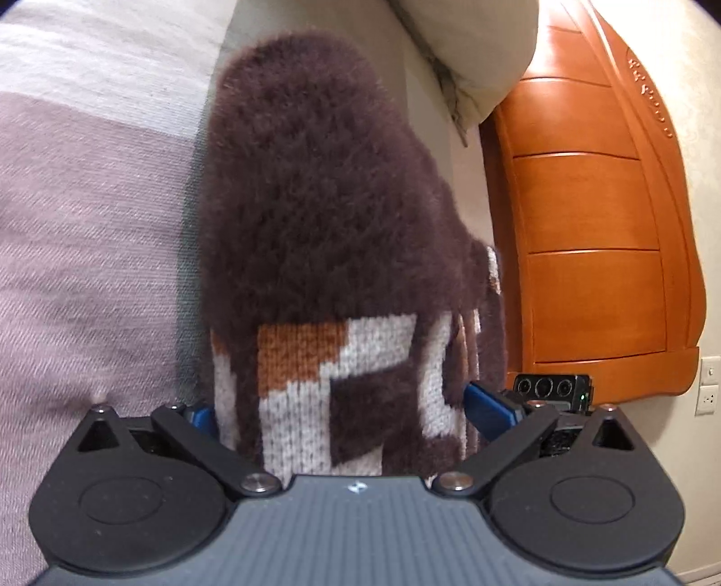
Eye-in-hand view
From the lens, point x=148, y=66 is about 0.100 m away.
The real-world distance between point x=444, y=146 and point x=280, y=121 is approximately 0.392 m.
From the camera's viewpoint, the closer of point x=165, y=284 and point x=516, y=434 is point x=516, y=434.
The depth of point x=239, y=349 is 0.103 m.
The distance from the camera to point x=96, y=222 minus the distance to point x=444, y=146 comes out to -0.337 m.
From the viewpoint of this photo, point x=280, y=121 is 0.106 m away.
